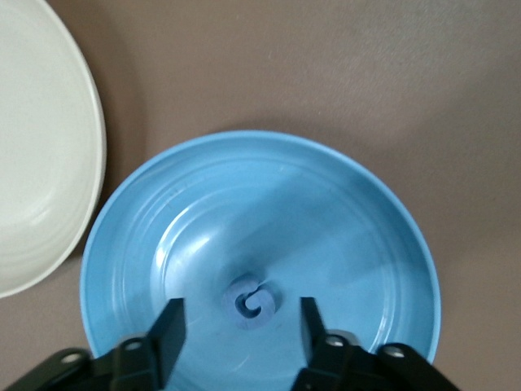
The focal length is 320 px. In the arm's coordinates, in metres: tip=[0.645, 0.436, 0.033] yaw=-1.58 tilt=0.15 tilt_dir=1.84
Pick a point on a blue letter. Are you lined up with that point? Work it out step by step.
Blue letter: at (252, 301)
Going straight down, the gripper lands at: (248, 293)
Offset right in the picture: about 0.003 m
Offset up in the picture: about -0.004 m
Picture right, in the arm's axes = (cos(yaw), sin(yaw)) = (cos(-1.58), sin(-1.58)) = (-0.009, -1.000)
Picture up, in the arm's axes = (-sin(yaw), cos(yaw)) = (1.000, -0.009)
Move = offset right * picture right + offset up * picture up = 0.003 * (-0.009, -1.000) + (-0.004) * (1.000, -0.009) = (-0.004, -0.003) m
Goal = tip + move = (0.645, 0.436) + (-0.004, -0.003) = (0.641, 0.433) m
Distance to move = sqrt((-0.004)^2 + (-0.003)^2) = 0.005 m
Lined up (within 0.02 m)? 0.005 < 0.02, so yes
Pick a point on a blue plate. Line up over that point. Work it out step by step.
Blue plate: at (358, 213)
Going straight down, the gripper lands at: (248, 293)
Offset right in the picture: about 0.062 m
Offset up in the picture: about 0.049 m
Picture right, in the arm's axes = (cos(yaw), sin(yaw)) = (cos(-1.58), sin(-1.58)) = (-0.009, -1.000)
Picture up, in the arm's axes = (-sin(yaw), cos(yaw)) = (1.000, -0.009)
Move = offset right * picture right + offset up * picture up = 0.062 * (-0.009, -1.000) + 0.049 * (1.000, -0.009) = (0.048, -0.062) m
Goal = tip + move = (0.645, 0.436) + (0.048, -0.062) = (0.693, 0.374) m
Distance to move = sqrt(0.048^2 + (-0.062)^2) = 0.078 m
Lined up before moving (within 0.02 m)? 0.078 >= 0.02, so no
